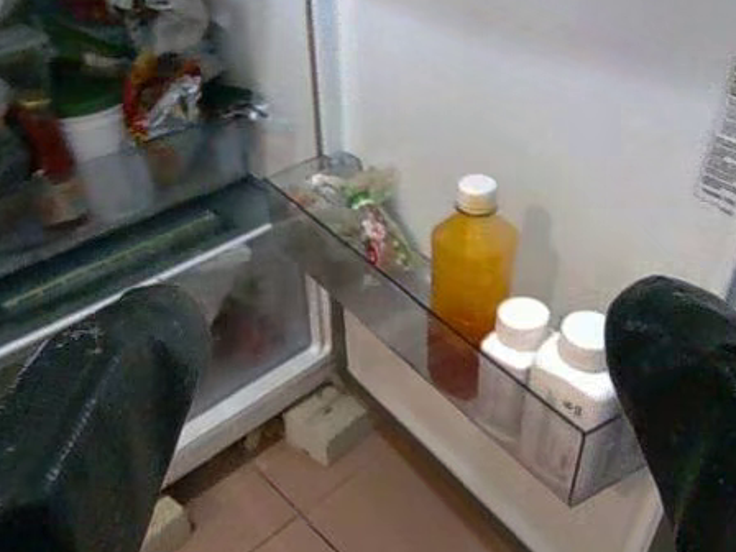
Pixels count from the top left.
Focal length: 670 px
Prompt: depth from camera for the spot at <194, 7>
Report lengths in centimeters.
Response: 79.6 cm

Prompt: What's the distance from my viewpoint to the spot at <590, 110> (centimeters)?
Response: 47.2 cm

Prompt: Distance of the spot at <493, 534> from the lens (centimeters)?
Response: 88.8 cm

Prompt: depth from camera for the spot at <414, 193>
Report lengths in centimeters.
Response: 67.8 cm

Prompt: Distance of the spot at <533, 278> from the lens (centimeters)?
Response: 58.0 cm

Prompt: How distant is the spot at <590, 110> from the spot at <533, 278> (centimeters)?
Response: 16.0 cm

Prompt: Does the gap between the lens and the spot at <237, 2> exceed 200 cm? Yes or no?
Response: no

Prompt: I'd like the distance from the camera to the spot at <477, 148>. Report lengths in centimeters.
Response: 58.0 cm

